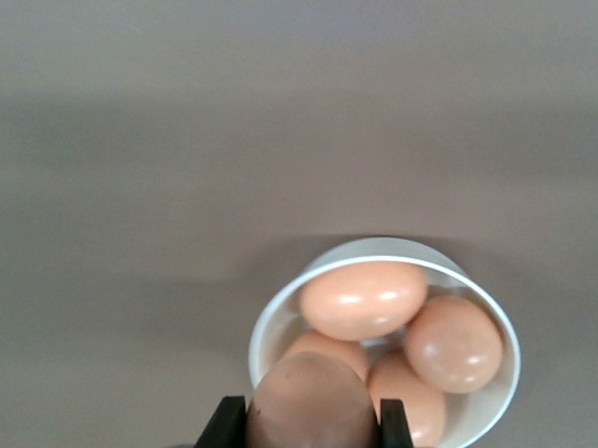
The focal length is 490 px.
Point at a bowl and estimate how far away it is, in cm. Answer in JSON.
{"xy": [472, 412], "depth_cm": 22.5}
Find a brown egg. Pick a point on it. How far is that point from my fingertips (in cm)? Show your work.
Where the fingertips would meet: pixel (314, 424), depth ≈ 16.4 cm
Brown egg: pixel (452, 341), depth ≈ 21.0 cm
Ahead = object depth − fingertip depth = 21.0 − 16.4 = 4.6 cm
Right of the fingertips ≈ 5.7 cm
Down from the fingertips ≈ -2.0 cm
Distance = √(ahead² + right² + down²) = √(4.6² + 5.7² + (-2.0)²) = 7.6 cm
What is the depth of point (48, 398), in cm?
30.3
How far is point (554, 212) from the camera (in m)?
0.224
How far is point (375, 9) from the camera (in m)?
0.194
